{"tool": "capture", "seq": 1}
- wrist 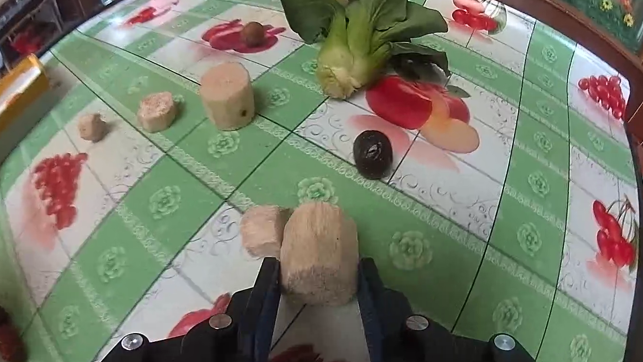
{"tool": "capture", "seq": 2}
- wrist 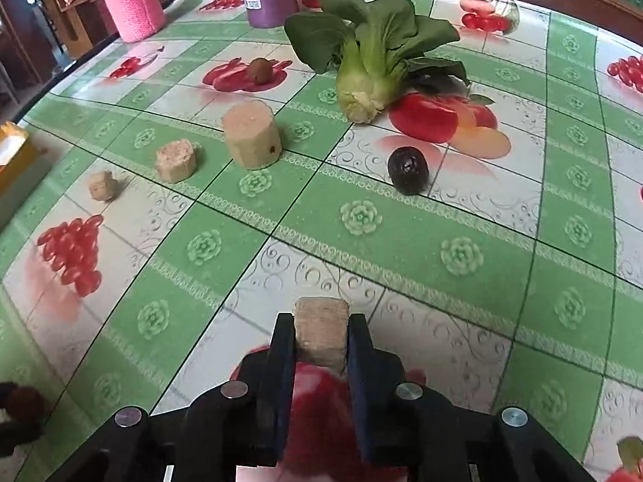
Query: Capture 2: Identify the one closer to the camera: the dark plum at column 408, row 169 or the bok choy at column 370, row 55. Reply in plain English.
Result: The dark plum, by the look of it.
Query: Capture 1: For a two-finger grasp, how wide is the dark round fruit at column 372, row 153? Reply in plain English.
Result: It measures about 0.9 inches.
